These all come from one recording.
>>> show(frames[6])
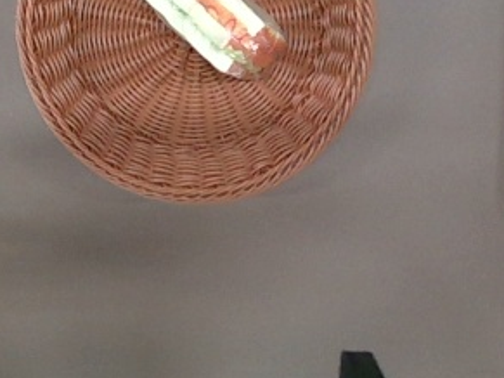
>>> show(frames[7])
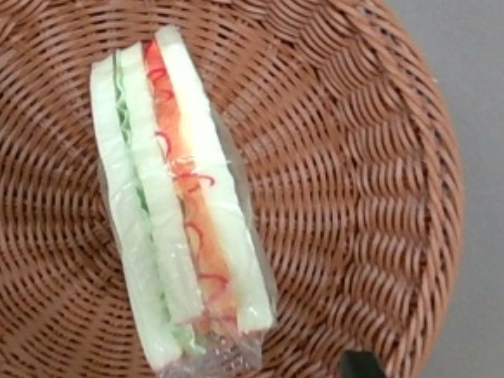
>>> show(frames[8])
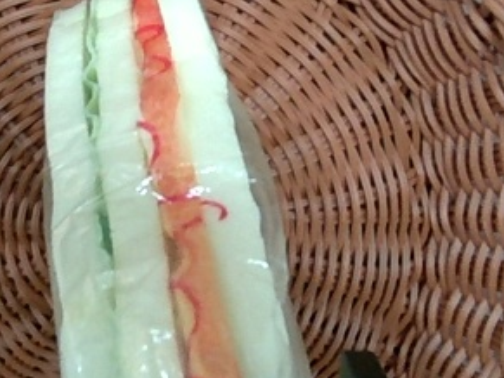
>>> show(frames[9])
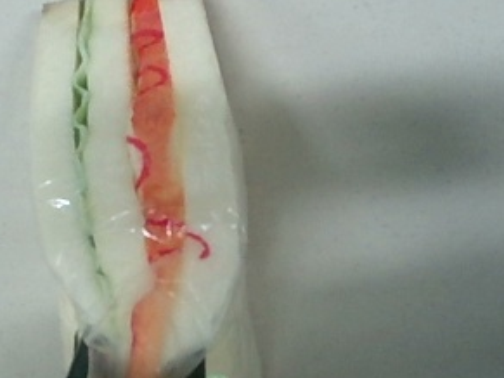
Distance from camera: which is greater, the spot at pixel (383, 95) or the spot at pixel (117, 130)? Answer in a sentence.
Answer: From the camera's viewpoint, the farther of the spot at pixel (383, 95) and the spot at pixel (117, 130) is the spot at pixel (383, 95).
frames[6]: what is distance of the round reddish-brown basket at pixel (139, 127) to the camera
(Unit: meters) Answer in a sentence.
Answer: The round reddish-brown basket at pixel (139, 127) sits 0.605 meters from the camera.
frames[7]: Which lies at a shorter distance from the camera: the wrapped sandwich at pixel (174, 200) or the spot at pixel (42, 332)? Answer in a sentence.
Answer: Of the wrapped sandwich at pixel (174, 200) and the spot at pixel (42, 332), the lower depth value goes to the wrapped sandwich at pixel (174, 200).
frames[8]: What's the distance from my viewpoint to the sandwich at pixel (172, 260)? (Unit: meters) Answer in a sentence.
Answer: The range from the camera to the sandwich at pixel (172, 260) is 0.146 meters.
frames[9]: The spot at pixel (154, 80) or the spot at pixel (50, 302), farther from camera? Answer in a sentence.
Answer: Depth comparison of the spot at pixel (154, 80) and the spot at pixel (50, 302): the farther is the spot at pixel (50, 302).
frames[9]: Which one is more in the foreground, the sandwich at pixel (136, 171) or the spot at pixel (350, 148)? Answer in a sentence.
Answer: From the camera's viewpoint, the closer of the sandwich at pixel (136, 171) and the spot at pixel (350, 148) is the sandwich at pixel (136, 171).
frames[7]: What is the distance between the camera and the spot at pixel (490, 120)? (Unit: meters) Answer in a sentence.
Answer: The spot at pixel (490, 120) appears at a camera distance of 0.368 meters.
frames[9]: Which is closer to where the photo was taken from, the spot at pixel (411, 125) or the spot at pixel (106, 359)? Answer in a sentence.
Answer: Checking the spot at pixel (411, 125) against the spot at pixel (106, 359), the one with less depth is the spot at pixel (106, 359).
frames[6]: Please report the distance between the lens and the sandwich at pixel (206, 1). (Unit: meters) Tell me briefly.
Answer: The sandwich at pixel (206, 1) sits 0.485 meters from the camera.
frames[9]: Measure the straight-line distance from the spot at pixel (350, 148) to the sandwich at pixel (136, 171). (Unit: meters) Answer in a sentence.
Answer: Measured in 3D, the distance from the spot at pixel (350, 148) to the sandwich at pixel (136, 171) is 0.078 meters.
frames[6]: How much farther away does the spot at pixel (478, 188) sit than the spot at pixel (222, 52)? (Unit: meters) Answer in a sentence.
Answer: Taking the spot at pixel (222, 52) as the reference, the spot at pixel (478, 188) is farther away by 0.182 meters.
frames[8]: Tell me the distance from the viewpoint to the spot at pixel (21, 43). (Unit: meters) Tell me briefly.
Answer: The spot at pixel (21, 43) sits 0.220 meters from the camera.
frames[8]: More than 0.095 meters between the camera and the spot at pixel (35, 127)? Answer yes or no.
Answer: yes
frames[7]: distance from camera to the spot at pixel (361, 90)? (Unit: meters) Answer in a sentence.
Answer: Looking through the camera, the spot at pixel (361, 90) is about 0.323 meters away.
